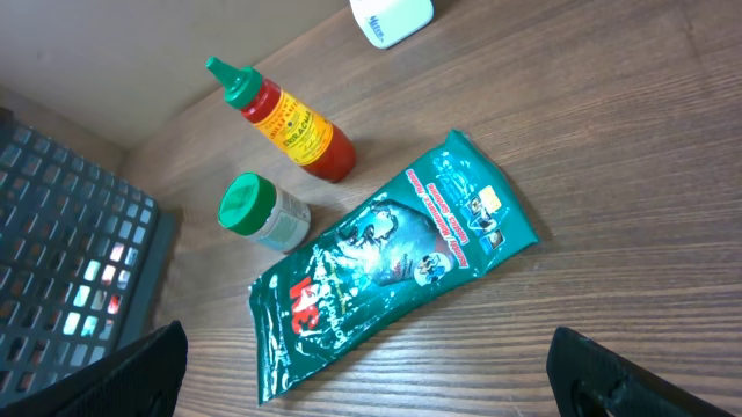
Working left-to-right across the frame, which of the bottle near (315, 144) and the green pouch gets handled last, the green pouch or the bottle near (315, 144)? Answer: the green pouch
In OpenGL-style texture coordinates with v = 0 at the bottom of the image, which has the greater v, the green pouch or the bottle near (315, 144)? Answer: the bottle
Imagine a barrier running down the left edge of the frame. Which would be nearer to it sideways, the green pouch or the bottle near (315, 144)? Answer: the bottle
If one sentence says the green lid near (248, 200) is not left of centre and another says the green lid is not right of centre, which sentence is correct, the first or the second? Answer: the second
